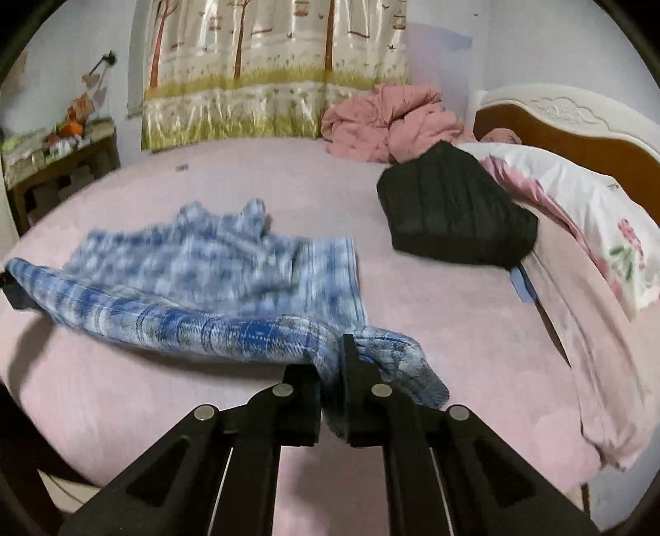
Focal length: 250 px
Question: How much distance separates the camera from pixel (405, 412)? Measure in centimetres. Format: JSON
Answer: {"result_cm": 6.6}

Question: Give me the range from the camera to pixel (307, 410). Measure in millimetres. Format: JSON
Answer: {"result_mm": 74}

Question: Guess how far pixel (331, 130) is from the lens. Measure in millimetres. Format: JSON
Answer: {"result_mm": 1098}

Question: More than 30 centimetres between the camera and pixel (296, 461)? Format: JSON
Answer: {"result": false}

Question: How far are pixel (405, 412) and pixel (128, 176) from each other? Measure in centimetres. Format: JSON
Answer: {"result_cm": 126.8}

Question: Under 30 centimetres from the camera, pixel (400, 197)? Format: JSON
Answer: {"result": false}

